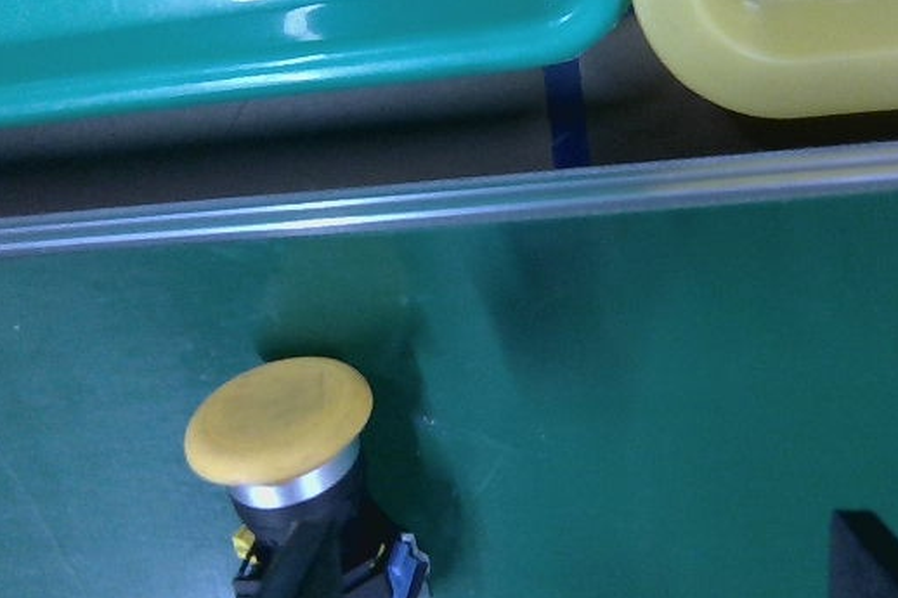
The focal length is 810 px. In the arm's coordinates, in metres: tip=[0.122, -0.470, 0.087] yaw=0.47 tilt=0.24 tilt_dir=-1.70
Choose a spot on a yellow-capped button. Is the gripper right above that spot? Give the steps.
Yellow-capped button: pixel (283, 416)
Going straight down, the gripper lands at: (587, 462)
Error right in the picture: about -0.065 m
Error up in the picture: about 0.016 m
Picture right, in the arm's axes = (cos(yaw), sin(yaw)) = (cos(0.47), sin(0.47)) = (0.892, 0.453)
Picture up, in the arm's axes = (-sin(yaw), cos(yaw)) = (-0.453, 0.892)
Move = error right * picture right + error up * picture up = -0.065 * (0.892, 0.453) + 0.016 * (-0.453, 0.892) = (-0.065, -0.015) m
New position = tip + move = (0.122, -0.470) + (-0.065, -0.015) = (0.057, -0.485) m
Distance to move = sqrt((-0.065)^2 + (-0.015)^2) = 0.067 m
Lined up (within 0.02 m)? 0.067 >= 0.02, so no
